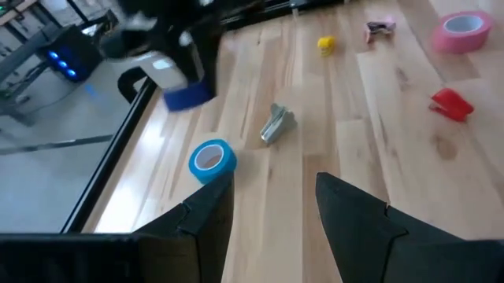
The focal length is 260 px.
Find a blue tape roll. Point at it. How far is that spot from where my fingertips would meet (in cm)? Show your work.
Where the fingertips would meet: pixel (277, 188), depth ~ 11.0 cm
Blue tape roll: pixel (213, 160), depth ~ 34.0 cm
Forward = object depth - fingertip depth = 34.0 - 11.0 = 23.0 cm
Right of the fingertips ~ -6.4 cm
Down from the fingertips ~ 0.4 cm
Distance = sqrt(forward**2 + right**2 + down**2) = sqrt(23.0**2 + (-6.4)**2 + 0.4**2) = 23.9 cm
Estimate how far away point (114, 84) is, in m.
2.74
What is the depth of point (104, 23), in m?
3.69
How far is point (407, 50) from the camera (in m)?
0.38
